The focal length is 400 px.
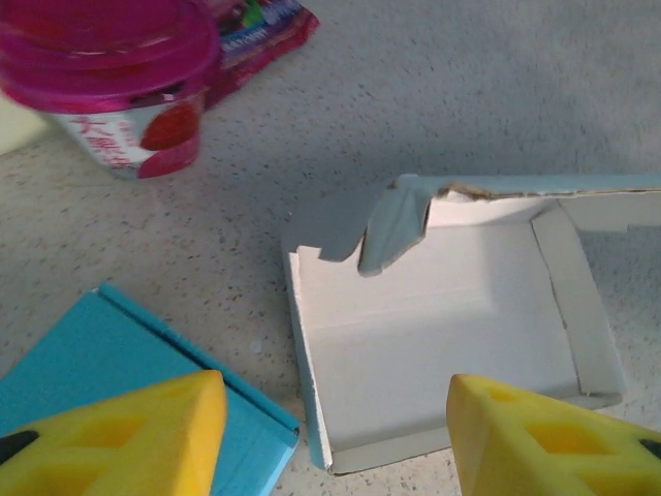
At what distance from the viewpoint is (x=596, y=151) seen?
35.4cm

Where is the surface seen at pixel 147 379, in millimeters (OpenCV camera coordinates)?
(-90, 65, 196)

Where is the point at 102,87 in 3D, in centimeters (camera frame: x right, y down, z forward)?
(-9.5, -6.7, 16.7)

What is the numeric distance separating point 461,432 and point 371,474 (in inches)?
6.69

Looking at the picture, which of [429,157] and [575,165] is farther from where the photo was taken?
[575,165]

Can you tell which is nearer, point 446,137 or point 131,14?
point 131,14

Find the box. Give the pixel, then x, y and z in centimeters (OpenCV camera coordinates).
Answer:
[444,331], at (7.6, 5.6, 26.7)

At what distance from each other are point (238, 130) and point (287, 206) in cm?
6.8

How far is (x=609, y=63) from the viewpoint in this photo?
401 mm

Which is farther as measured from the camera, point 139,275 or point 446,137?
point 446,137

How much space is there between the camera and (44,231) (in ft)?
0.785

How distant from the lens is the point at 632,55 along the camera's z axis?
0.413 m

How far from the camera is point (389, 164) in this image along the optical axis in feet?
1.002

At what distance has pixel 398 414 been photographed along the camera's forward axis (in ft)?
0.796

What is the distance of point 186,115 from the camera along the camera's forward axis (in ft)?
0.709

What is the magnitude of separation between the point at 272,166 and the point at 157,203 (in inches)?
3.16

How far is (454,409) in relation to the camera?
89mm
